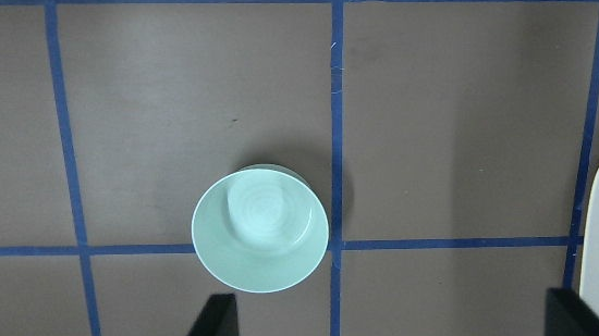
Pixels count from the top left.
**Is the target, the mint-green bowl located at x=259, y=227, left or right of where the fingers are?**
Left.

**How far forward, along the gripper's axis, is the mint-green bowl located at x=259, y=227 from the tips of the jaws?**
~0.32 metres.

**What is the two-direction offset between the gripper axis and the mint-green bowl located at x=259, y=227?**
0.10 metres to the left, 0.08 metres down.

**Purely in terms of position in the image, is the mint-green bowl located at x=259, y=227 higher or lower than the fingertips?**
Higher.

